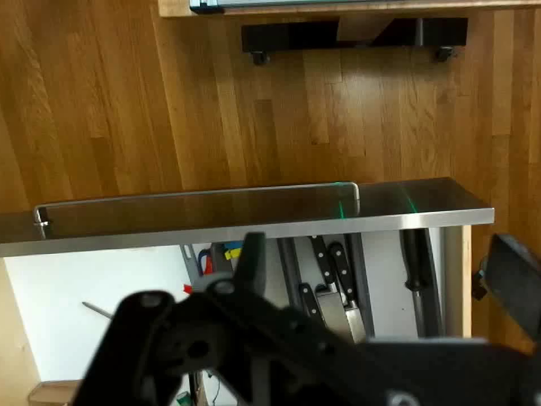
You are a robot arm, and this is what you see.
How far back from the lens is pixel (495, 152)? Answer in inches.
49.8in.
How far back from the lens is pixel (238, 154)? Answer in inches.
54.3in.
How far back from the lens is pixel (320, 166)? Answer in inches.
53.1in.
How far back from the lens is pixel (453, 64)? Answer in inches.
47.8in.
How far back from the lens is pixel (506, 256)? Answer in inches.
5.5in.
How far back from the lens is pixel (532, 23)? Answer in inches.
45.5in.
